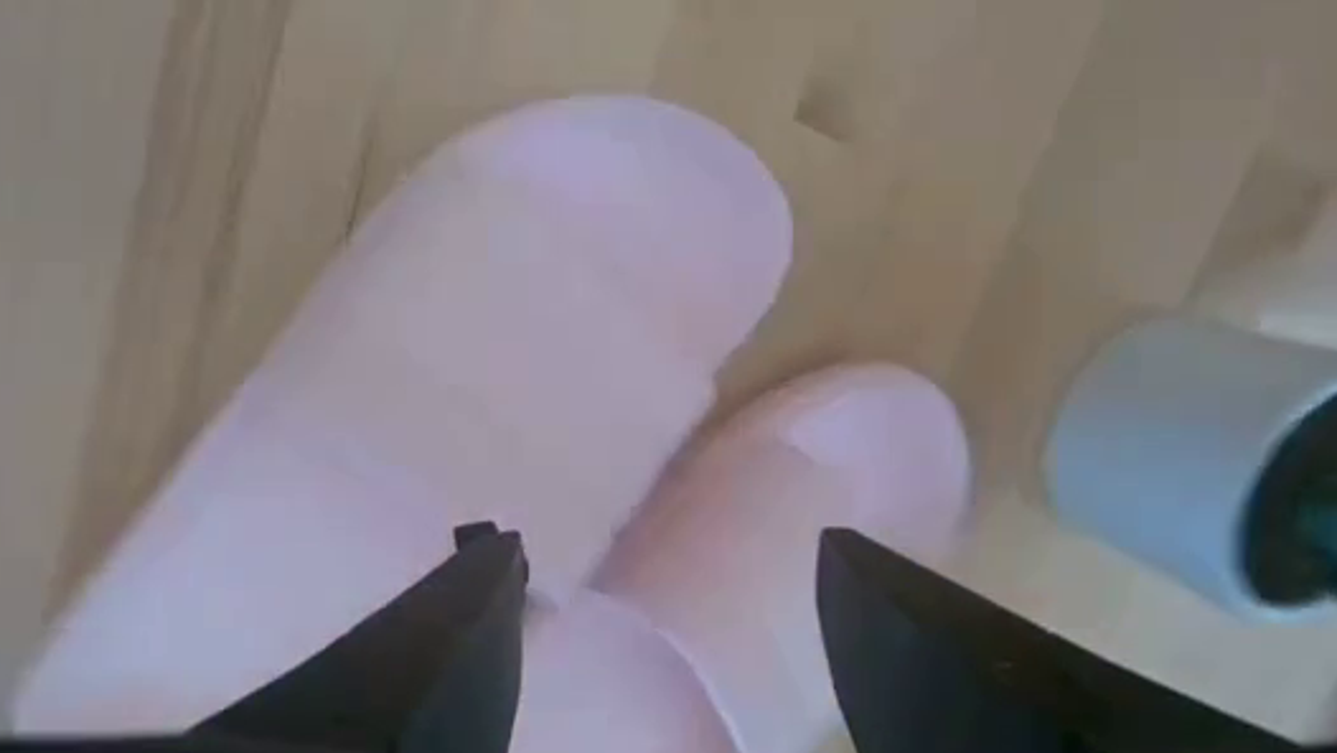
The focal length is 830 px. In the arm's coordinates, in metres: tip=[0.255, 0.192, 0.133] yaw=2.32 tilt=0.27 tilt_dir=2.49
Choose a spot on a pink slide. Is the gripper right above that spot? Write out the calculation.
Pink slide: at (476, 387)
Where the gripper would land: (515, 348)
Offset right in the picture ≈ -0.011 m
Offset up in the picture ≈ -0.010 m
Picture right, in the arm's axes = (cos(yaw), sin(yaw)) = (cos(2.32), sin(2.32)) = (-0.681, 0.732)
Picture up, in the arm's axes = (-sin(yaw), cos(yaw)) = (-0.732, -0.681)
Move = offset right × picture right + offset up × picture up = -0.011 × (-0.681, 0.732) + (-0.010) × (-0.732, -0.681) = (0.015, -0.001) m
Target = tip + move = (0.255, 0.192) + (0.015, -0.001) = (0.270, 0.191) m
Distance to move = √(0.015² + (-0.001)²) = 0.015 m
Lined up (within 0.02 m)? 0.015 < 0.02, so yes
